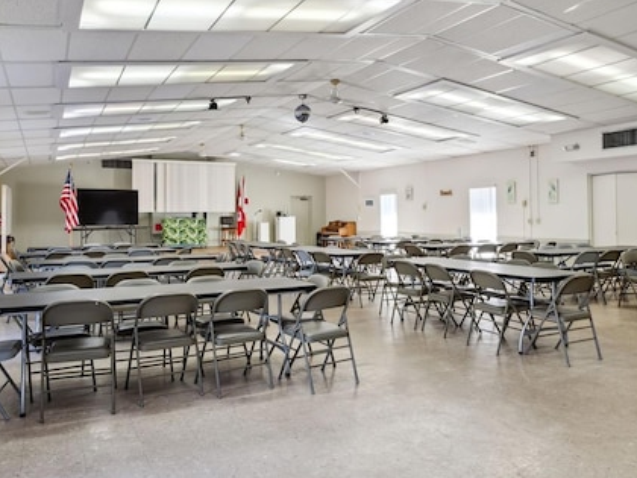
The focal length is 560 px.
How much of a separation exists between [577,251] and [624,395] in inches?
184

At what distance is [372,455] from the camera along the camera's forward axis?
10.3 ft

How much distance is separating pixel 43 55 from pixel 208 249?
14226 millimetres

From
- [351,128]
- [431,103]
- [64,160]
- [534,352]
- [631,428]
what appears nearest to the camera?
[631,428]

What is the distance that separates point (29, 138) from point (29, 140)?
23cm

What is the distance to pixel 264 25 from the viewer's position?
556 centimetres

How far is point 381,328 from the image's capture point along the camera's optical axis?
6610mm

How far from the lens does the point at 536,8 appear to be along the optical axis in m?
5.32

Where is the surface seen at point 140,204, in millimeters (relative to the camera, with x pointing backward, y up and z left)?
(-17952, 1135, 5703)

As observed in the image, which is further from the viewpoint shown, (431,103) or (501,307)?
(431,103)

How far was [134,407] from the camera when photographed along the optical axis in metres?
3.97

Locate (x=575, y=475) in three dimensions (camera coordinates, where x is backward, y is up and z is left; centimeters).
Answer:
(-289, -120, -130)

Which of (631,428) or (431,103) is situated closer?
(631,428)

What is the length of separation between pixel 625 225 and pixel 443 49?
6.42 metres

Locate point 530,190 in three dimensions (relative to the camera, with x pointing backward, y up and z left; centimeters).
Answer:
(-1272, 112, -486)

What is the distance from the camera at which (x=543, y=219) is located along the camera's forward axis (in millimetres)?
12441

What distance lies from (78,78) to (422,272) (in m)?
4.77

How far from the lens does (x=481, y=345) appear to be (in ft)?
18.7

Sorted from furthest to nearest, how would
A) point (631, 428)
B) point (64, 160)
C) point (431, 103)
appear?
1. point (64, 160)
2. point (431, 103)
3. point (631, 428)

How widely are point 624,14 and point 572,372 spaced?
139 inches

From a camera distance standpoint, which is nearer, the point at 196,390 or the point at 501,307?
the point at 196,390

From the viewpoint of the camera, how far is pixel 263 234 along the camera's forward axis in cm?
2066

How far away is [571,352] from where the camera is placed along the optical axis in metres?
5.39
